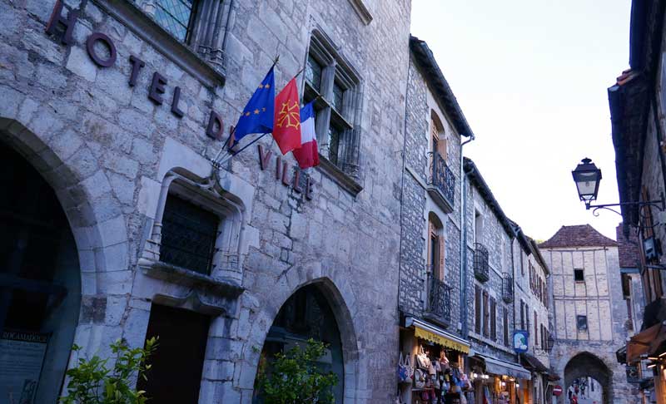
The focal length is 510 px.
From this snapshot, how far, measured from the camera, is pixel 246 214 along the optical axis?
5.15 m

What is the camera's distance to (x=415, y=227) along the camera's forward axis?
9.50m

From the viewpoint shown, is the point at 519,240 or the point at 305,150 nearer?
the point at 305,150

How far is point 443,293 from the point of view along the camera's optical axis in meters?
10.3

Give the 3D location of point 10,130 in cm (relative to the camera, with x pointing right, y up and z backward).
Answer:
(-207, 46, -327)

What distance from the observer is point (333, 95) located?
7.46 m

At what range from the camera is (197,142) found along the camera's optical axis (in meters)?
4.62

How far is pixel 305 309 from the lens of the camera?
653cm

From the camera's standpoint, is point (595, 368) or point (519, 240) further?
point (595, 368)

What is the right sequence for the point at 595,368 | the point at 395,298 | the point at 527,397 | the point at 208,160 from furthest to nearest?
the point at 595,368 → the point at 527,397 → the point at 395,298 → the point at 208,160

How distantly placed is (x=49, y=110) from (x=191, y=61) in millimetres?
1434

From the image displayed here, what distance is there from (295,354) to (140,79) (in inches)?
122

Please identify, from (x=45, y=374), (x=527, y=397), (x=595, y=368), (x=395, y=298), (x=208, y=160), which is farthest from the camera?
(x=595, y=368)

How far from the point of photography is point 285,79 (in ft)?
19.8

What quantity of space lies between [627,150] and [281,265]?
7538 mm

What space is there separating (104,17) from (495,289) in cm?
1520

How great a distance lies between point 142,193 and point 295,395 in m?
2.43

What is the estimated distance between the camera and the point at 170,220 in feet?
15.1

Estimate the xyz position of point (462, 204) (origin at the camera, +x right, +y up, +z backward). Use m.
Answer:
(3.42, -0.05, -13.47)

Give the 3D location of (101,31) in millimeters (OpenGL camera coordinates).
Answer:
(-1720, 1274, -3797)

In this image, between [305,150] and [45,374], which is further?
[305,150]

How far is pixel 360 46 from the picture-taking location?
26.2ft

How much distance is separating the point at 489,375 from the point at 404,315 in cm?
708
